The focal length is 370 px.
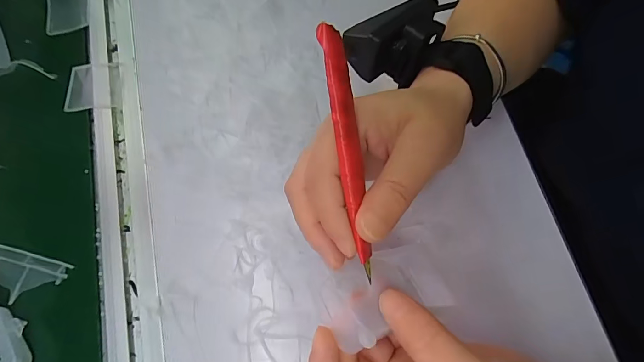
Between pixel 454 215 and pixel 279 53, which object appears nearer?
pixel 454 215

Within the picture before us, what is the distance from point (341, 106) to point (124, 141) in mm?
234

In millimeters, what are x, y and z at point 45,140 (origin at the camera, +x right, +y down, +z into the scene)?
(-291, -43, 385)

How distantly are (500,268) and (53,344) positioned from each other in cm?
33.1

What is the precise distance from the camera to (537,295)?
10.24 inches

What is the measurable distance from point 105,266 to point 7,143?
8.18 inches

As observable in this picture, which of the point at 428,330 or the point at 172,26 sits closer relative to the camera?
the point at 428,330

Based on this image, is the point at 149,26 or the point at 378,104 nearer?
the point at 378,104

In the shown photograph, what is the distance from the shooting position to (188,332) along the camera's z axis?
0.840ft

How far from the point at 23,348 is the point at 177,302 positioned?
4.49 inches

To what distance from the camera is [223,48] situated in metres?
0.326

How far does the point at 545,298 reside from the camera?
0.846ft

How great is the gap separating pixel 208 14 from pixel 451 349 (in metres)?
0.340

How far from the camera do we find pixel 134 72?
32.7 centimetres

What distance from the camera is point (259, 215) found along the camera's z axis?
0.279 metres

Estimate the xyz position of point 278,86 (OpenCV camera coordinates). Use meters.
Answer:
(-0.037, -0.081, 0.311)

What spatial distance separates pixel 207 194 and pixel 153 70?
0.133m

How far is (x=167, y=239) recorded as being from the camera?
0.906ft

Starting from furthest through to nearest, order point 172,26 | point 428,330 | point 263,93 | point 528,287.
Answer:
point 172,26 > point 263,93 > point 528,287 > point 428,330

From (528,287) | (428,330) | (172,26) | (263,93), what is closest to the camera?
(428,330)

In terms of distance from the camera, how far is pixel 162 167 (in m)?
0.293

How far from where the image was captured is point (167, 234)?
27.7cm

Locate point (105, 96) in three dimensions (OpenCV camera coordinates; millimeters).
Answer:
(-189, -74, 320)
